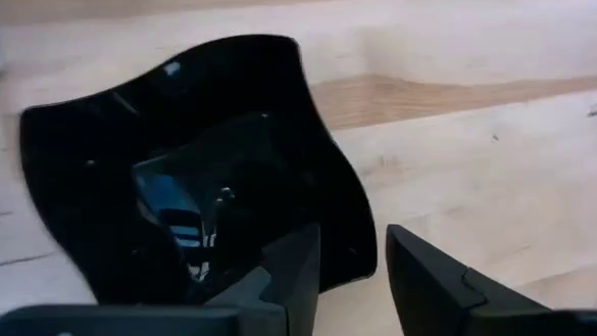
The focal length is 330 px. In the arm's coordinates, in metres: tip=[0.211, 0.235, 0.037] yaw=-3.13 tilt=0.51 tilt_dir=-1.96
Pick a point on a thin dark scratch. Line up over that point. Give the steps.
Thin dark scratch: pixel (46, 255)
Spot straight below the gripper: (341, 238)
Offset right in the image ~ -0.107 m
Offset up in the image ~ -0.006 m
Image right, in the arm's axes = (cos(yaw), sin(yaw)) = (cos(-3.13), sin(-3.13)) = (-1.000, -0.012)
Image up, in the arm's axes = (-sin(yaw), cos(yaw)) = (0.012, -1.000)
Move = offset right * image right + offset up * image up = -0.107 * (-1.000, -0.012) + (-0.006) * (0.012, -1.000) = (0.107, 0.007) m
Goal = tip + move = (0.211, 0.235) + (0.107, 0.007) = (0.318, 0.242) m
Length of the move = sqrt(0.107**2 + 0.007**2) = 0.107 m
Already lined up (within 0.02 m)? 0.107 >= 0.02, so no
